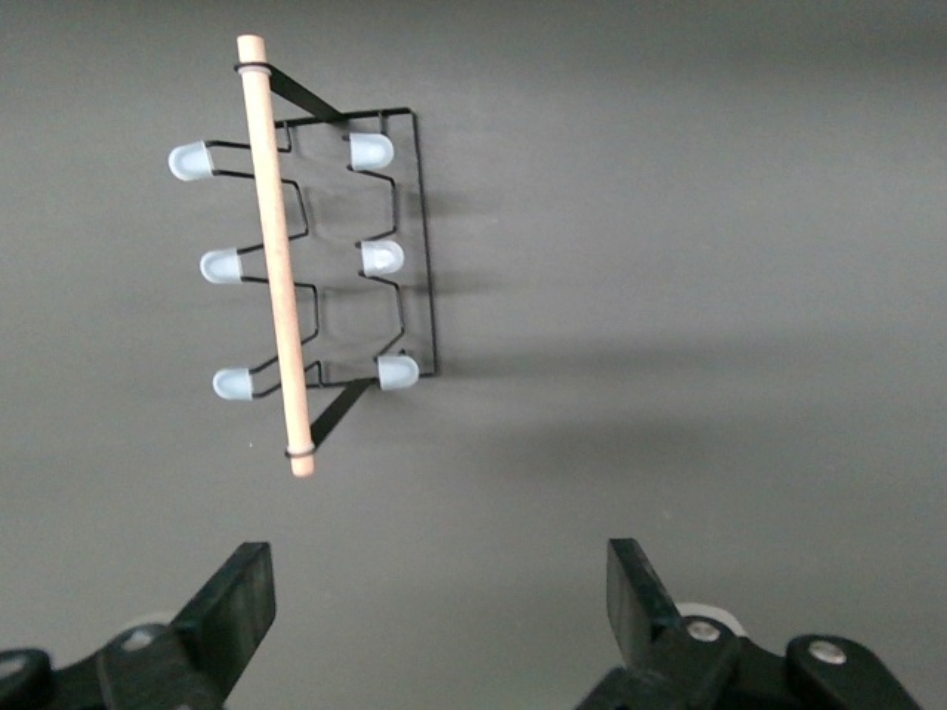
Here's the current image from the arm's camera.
forward distance from the gripper tips along the gripper's axis to the handle ... 16 cm.
the handle horizontal side vs hand ... Left.
the handle vertical misalignment, end effector frame ... 22 cm up.
